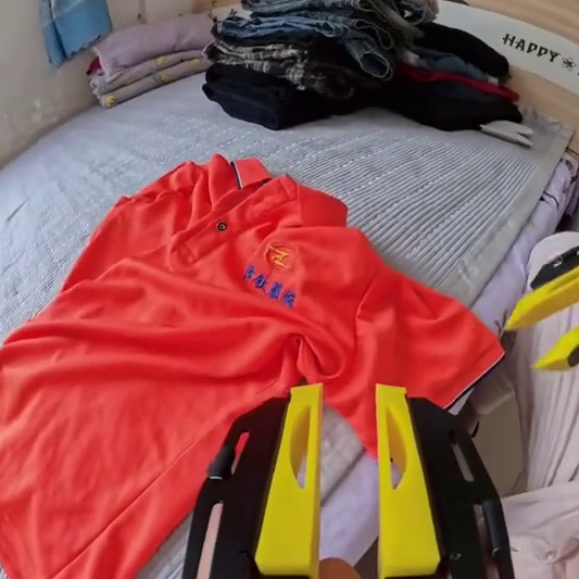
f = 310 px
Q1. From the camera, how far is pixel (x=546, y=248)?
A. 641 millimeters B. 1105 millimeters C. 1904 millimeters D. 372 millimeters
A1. D

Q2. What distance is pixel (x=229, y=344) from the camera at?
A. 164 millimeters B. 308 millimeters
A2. B

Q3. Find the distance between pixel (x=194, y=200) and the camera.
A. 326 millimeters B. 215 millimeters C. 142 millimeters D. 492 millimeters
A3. D

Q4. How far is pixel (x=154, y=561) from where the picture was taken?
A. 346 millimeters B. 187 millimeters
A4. B

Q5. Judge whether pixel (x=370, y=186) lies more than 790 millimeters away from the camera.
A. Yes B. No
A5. B

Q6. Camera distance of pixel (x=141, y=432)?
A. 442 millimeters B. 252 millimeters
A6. B

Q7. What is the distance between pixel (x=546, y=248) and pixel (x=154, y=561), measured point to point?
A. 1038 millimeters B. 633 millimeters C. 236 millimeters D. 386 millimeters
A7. B

